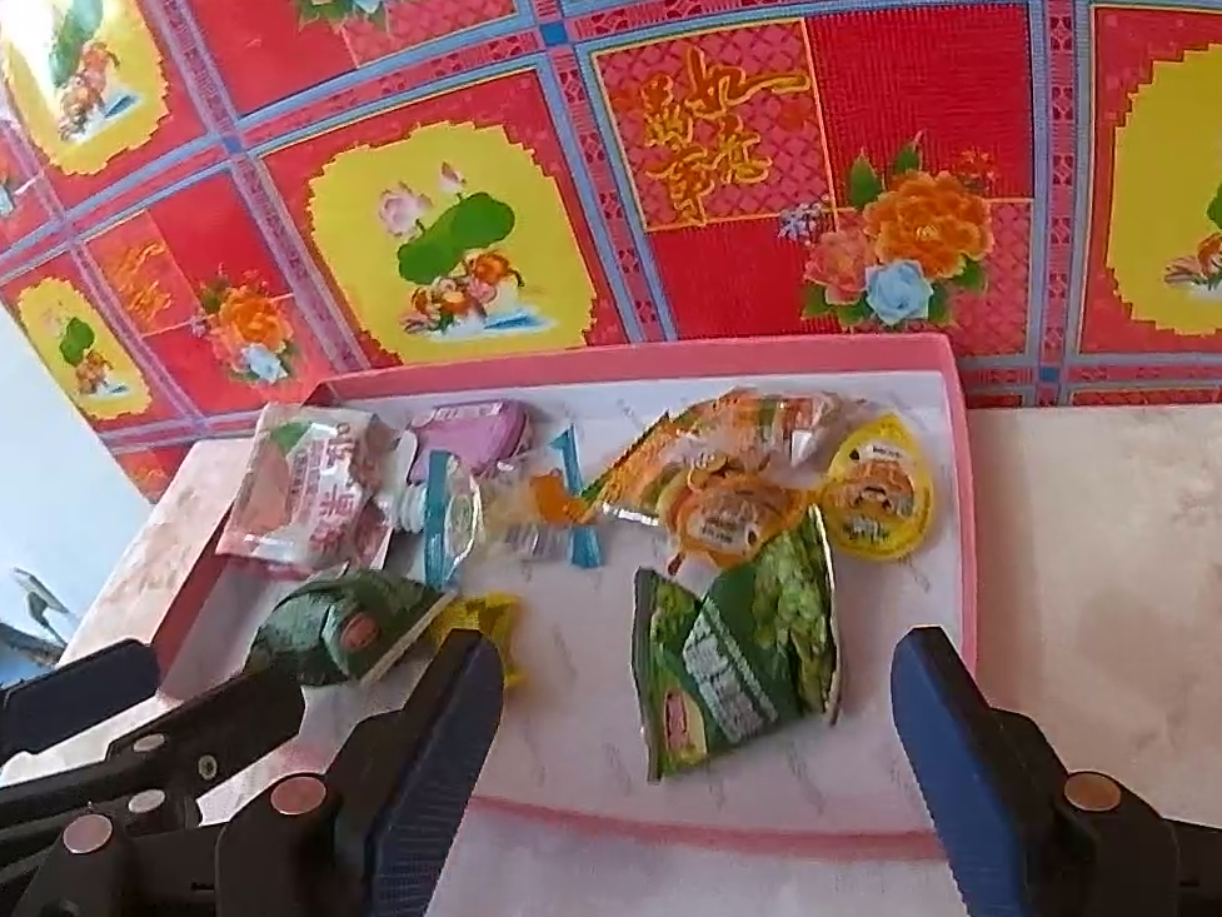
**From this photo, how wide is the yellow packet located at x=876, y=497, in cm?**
Close to 3.4cm.

